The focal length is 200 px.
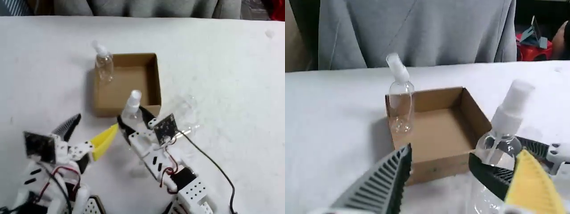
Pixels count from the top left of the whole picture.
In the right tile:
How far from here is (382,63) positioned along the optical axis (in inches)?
21.11

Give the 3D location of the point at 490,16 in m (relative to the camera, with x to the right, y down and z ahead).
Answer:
(0.160, -0.233, 0.518)

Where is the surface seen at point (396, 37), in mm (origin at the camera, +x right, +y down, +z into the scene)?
(-77, -174, 497)

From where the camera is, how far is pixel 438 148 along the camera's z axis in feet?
1.159

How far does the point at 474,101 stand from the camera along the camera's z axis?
0.371m

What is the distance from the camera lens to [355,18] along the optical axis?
464mm

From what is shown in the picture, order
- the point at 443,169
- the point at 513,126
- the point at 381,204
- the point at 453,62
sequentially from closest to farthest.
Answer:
the point at 381,204 < the point at 513,126 < the point at 443,169 < the point at 453,62

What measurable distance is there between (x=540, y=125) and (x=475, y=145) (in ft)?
0.516

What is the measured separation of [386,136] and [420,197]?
0.439 feet

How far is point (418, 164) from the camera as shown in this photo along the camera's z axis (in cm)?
26.6

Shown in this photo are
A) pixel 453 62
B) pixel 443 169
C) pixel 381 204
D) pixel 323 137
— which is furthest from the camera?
pixel 453 62

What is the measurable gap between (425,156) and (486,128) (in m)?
0.114

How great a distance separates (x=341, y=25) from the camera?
0.460 metres

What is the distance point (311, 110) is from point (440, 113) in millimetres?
267

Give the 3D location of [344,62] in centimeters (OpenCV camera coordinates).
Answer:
(-21.1, -11.6, 51.1)

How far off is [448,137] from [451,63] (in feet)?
0.908

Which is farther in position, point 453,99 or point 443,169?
point 453,99

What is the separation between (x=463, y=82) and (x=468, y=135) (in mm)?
200

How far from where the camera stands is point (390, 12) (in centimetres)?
46.1

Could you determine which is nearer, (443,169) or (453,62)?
(443,169)

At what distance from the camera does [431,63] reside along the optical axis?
55.4cm

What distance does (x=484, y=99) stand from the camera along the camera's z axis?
18.96 inches
